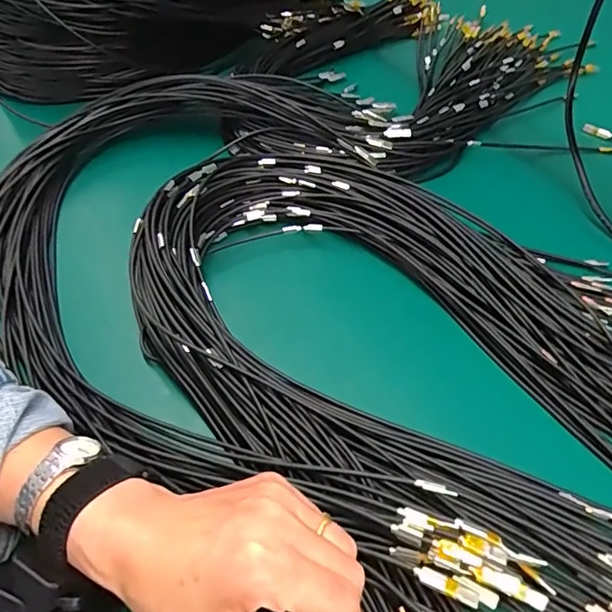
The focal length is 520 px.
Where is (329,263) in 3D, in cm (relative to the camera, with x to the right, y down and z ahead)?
(2.2, -4.1, 48.2)

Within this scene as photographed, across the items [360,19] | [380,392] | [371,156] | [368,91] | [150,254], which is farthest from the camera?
[360,19]

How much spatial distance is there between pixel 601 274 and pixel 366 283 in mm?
216

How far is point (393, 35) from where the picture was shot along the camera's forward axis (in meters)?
0.730

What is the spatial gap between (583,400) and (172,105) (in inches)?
19.73

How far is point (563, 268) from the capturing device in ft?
1.566

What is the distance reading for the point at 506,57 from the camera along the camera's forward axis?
68.7cm

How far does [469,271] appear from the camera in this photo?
444 millimetres

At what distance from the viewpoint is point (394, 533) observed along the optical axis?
29.0 centimetres

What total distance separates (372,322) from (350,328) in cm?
2.1

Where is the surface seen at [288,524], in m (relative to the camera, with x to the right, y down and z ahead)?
(-0.008, 0.093, 0.230)

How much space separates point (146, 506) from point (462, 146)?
0.479 meters

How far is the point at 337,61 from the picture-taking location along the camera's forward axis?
0.692 metres

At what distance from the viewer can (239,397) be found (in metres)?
0.361

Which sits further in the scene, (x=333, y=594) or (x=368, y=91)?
(x=368, y=91)

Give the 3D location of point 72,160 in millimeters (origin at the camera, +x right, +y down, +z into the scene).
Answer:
(-252, -158, 544)

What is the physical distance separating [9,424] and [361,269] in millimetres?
301

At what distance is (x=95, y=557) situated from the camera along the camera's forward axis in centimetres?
24.8

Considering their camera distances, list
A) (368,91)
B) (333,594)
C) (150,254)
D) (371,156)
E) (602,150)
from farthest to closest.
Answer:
(368,91) → (602,150) → (371,156) → (150,254) → (333,594)

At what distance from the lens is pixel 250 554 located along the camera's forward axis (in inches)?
8.41

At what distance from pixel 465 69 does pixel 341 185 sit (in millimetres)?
311

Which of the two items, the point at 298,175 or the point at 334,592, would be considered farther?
the point at 298,175

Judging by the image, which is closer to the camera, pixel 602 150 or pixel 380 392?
pixel 380 392
